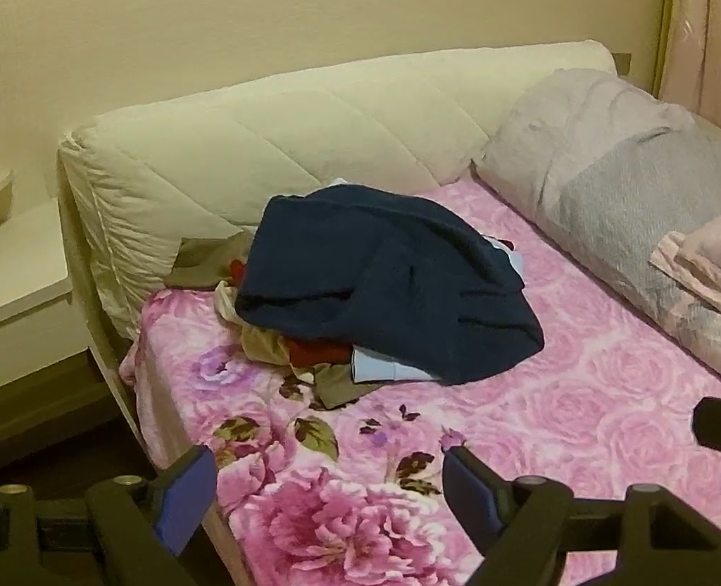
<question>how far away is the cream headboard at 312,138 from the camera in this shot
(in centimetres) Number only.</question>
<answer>97.1</answer>
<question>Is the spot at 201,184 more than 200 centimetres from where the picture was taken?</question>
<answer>no</answer>
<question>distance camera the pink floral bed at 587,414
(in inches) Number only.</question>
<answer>26.0</answer>
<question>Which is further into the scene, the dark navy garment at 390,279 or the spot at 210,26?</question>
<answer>spot at 210,26</answer>
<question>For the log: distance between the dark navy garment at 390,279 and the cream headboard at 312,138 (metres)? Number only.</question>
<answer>0.395</answer>
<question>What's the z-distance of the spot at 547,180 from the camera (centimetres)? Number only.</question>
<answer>99.0</answer>
